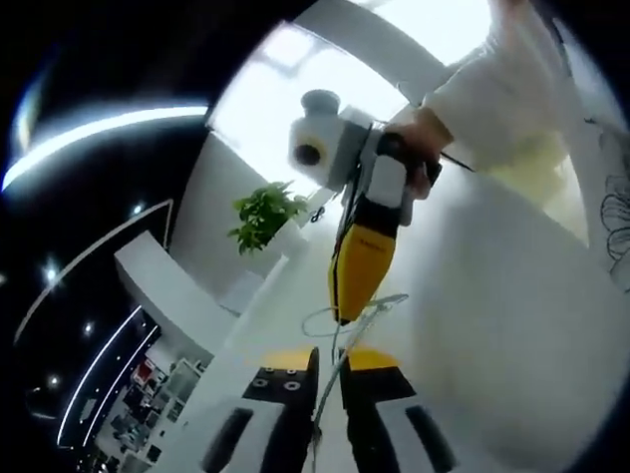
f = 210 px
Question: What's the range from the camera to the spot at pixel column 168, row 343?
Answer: about 335.0 centimeters

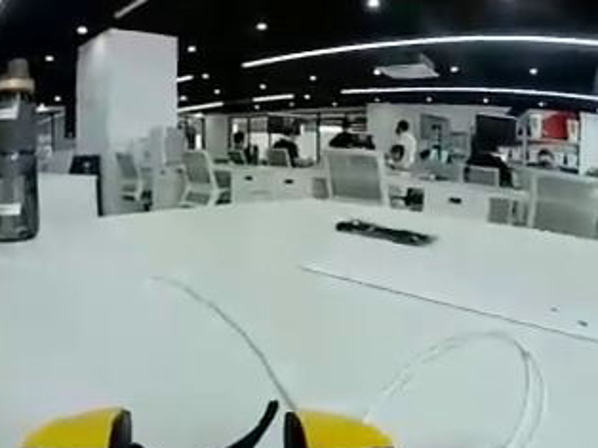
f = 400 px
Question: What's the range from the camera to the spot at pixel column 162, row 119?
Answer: about 458.6 centimeters

